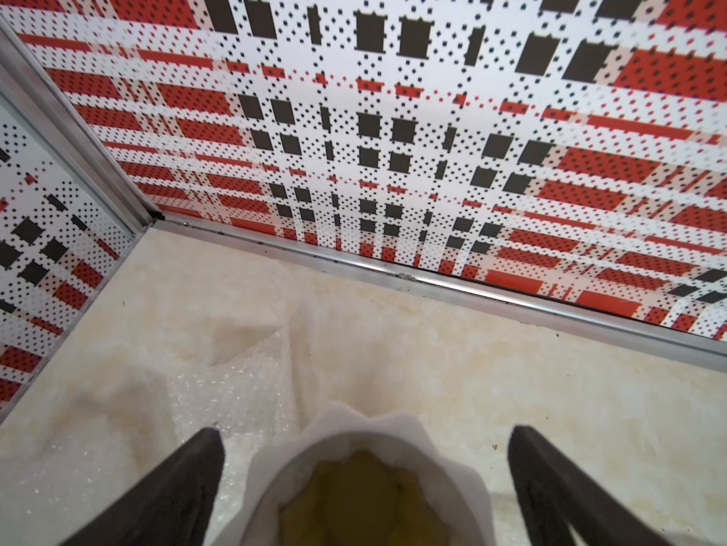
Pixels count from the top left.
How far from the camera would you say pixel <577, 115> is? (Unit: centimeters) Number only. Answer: 22.3
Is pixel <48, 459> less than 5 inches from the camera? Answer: No.
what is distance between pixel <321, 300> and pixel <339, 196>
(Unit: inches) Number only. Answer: 4.6
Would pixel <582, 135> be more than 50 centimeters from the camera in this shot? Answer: No.
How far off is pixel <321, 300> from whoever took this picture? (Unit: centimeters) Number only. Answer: 36.7
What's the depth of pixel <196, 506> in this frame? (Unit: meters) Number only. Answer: 0.087
